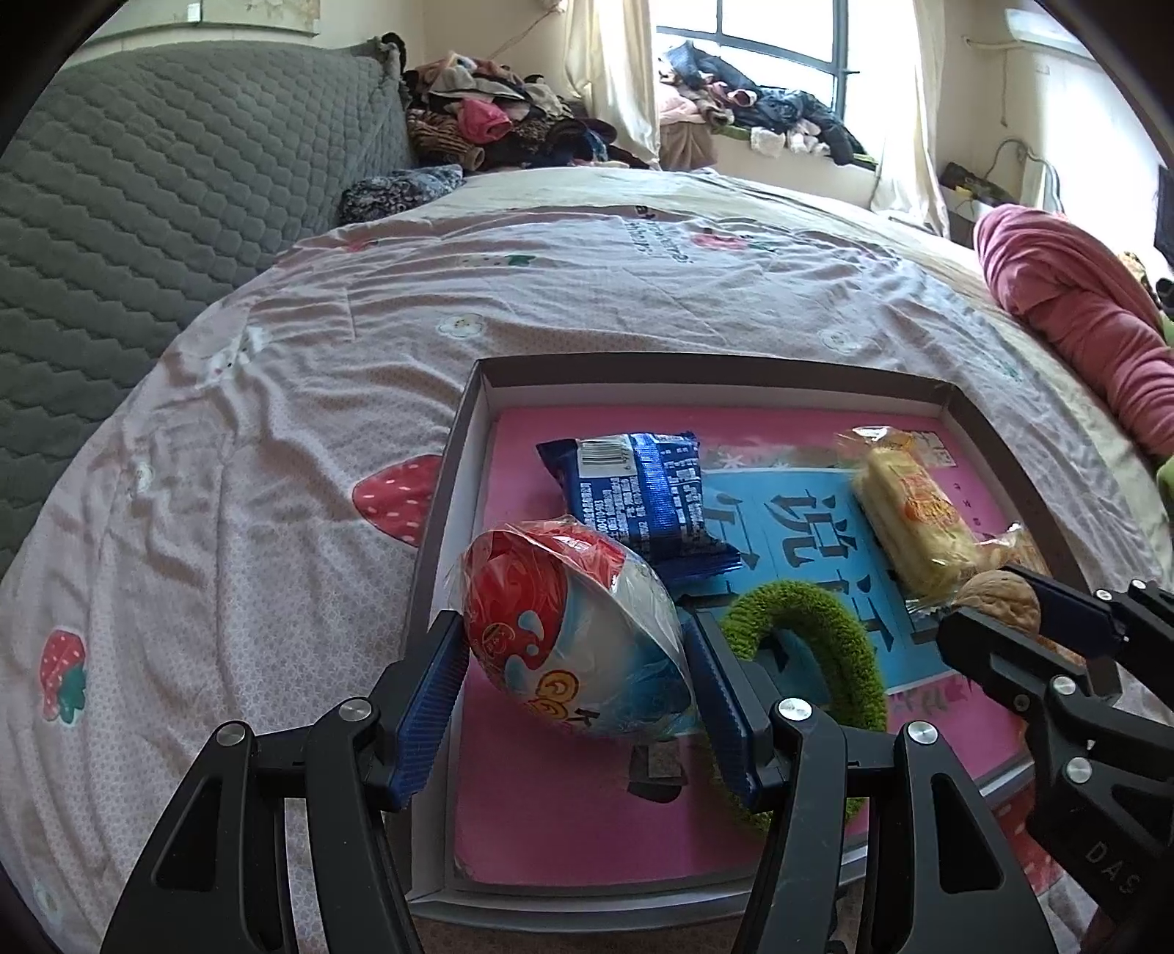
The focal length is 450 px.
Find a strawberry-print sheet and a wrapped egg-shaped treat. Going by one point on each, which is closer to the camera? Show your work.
Strawberry-print sheet: at (309, 456), depth ≈ 21.3 cm
Wrapped egg-shaped treat: at (580, 639), depth ≈ 9.7 cm
Comparison: 9.7 < 21.3
Closer to the camera: wrapped egg-shaped treat
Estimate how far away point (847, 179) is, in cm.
179.8
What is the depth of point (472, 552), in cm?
11.4
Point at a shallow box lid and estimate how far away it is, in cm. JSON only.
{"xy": [705, 371], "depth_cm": 22.5}
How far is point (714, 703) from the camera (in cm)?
8.8
